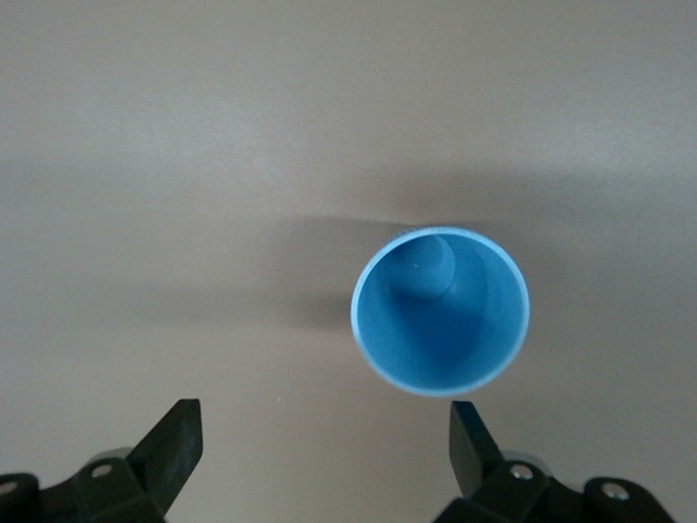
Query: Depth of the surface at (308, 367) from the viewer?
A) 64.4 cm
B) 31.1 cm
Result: B) 31.1 cm
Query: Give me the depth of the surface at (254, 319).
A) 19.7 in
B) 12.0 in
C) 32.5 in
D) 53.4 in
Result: B) 12.0 in
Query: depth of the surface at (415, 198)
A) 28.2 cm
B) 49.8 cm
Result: A) 28.2 cm
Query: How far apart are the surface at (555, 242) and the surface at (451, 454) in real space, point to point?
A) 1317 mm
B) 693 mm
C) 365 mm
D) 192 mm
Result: D) 192 mm
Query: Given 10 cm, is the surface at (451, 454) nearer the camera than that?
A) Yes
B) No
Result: B) No
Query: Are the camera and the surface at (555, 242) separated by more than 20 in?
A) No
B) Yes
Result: A) No
